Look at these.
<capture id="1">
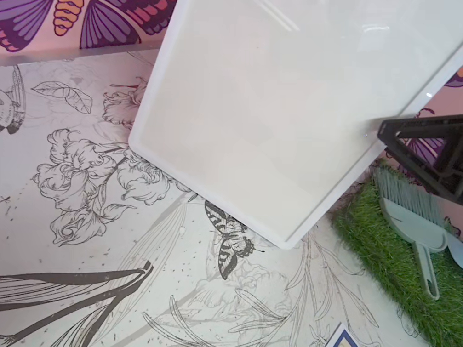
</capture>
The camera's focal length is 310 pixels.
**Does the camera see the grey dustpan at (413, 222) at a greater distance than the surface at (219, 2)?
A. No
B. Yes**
B

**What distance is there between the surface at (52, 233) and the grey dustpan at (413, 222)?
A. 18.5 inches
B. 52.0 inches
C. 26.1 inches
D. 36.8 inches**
A

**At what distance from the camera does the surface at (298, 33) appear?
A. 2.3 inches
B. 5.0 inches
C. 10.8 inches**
C

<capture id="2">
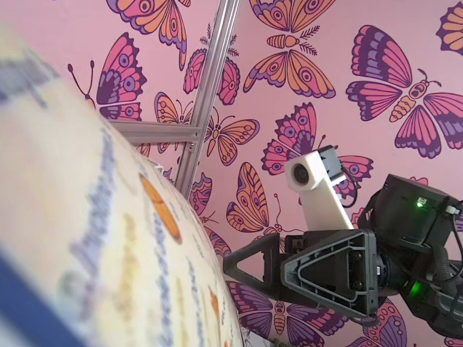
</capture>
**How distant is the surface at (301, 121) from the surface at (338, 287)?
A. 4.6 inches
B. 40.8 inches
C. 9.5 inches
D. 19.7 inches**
D

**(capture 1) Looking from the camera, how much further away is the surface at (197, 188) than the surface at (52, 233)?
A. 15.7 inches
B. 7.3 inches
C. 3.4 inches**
C

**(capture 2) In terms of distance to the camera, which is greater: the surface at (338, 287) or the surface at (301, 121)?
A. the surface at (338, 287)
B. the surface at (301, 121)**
B

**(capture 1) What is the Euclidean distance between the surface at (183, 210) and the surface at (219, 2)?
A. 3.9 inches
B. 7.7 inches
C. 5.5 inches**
B

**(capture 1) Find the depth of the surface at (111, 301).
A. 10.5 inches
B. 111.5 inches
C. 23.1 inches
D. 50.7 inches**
A

